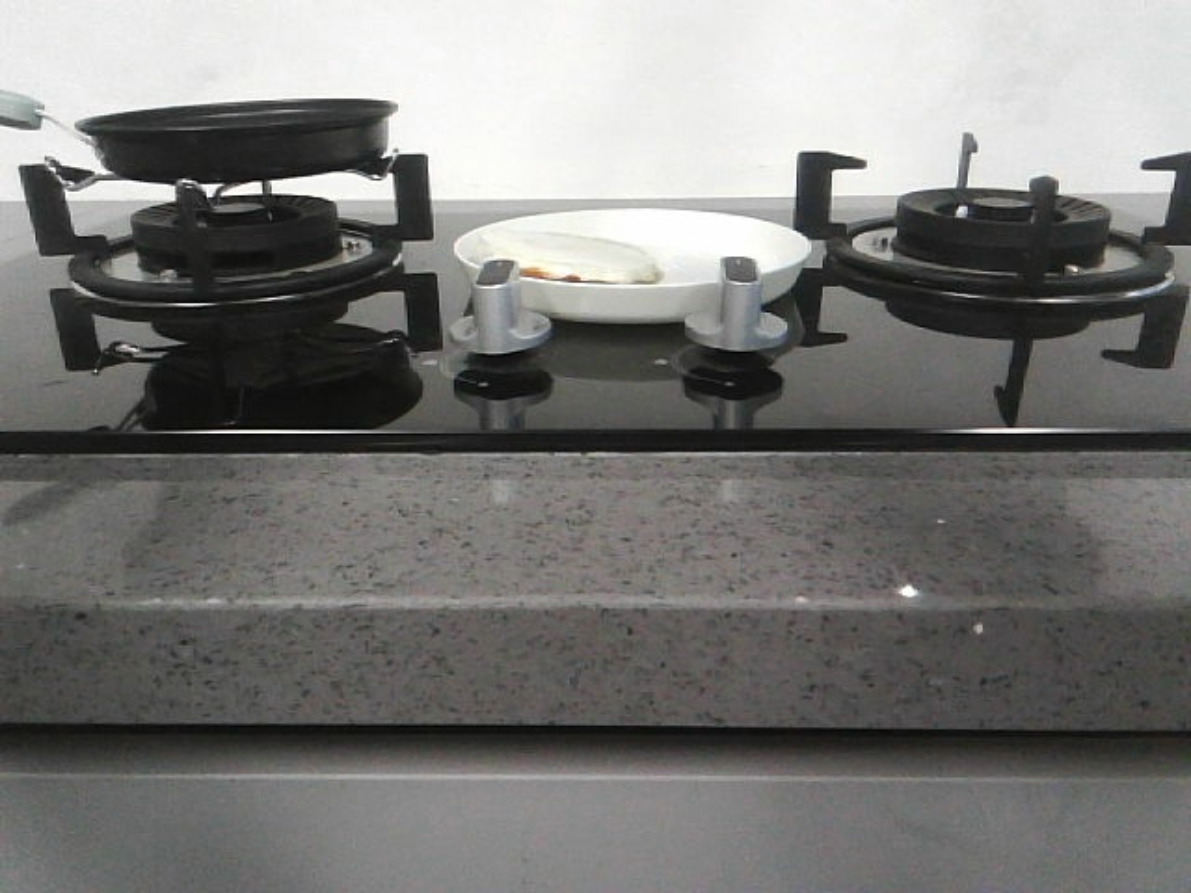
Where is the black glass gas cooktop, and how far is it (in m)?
(611, 374), 0.411 m
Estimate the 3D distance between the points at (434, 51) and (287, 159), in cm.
34.8
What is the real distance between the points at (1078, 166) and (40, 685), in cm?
81.9
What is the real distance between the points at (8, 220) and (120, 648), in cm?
73.4
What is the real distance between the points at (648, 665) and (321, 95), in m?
0.67
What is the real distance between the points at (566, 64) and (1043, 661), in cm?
64.6
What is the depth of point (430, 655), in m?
0.24
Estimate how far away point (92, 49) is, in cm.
75.3
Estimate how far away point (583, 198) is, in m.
0.79
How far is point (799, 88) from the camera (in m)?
0.75
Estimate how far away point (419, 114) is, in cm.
76.6
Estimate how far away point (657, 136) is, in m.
0.77
